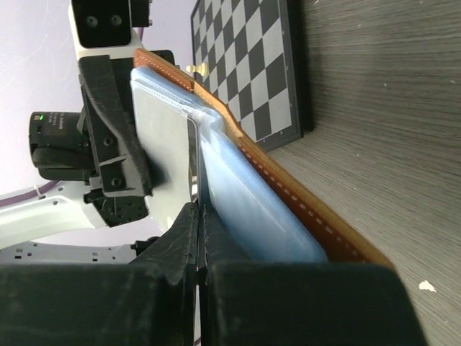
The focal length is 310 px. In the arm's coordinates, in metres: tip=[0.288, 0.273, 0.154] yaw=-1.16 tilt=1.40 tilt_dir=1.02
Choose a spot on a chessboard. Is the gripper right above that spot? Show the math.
Chessboard: pixel (247, 32)
Going straight down, the gripper lands at: (418, 206)
Gap right in the image ~ -0.177 m
Gap up in the image ~ 0.196 m
Image right, in the arm's axes = (cos(yaw), sin(yaw)) = (cos(-1.16), sin(-1.16)) = (0.399, -0.917)
Image up, in the arm's axes = (-sin(yaw), cos(yaw)) = (0.917, 0.399)
Move = gap right * image right + gap up * image up = -0.177 * (0.399, -0.917) + 0.196 * (0.917, 0.399) = (0.109, 0.241) m
Target = tip + move = (0.288, 0.273) + (0.109, 0.241) = (0.397, 0.514) m
Length of the move = sqrt(0.109**2 + 0.241**2) = 0.265 m
Lined up (within 0.02 m)? 0.265 >= 0.02, so no
